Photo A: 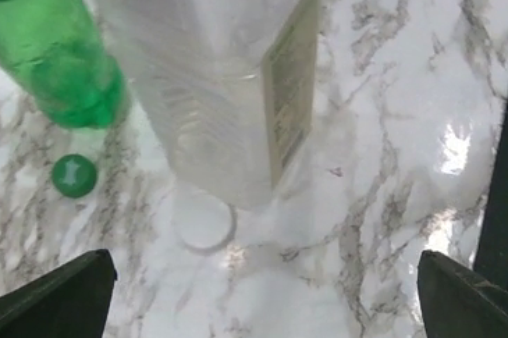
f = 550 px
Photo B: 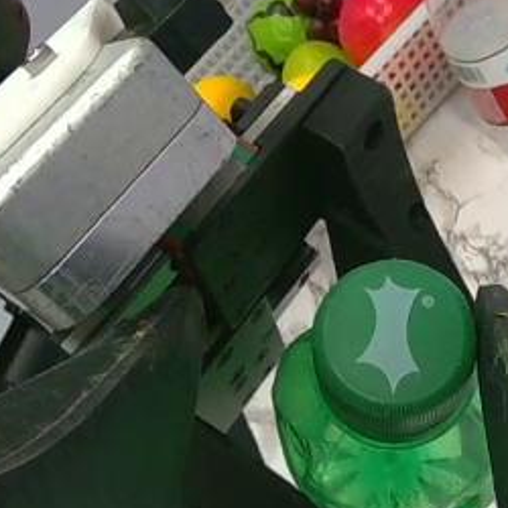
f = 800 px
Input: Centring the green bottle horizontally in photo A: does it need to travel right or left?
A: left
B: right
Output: B
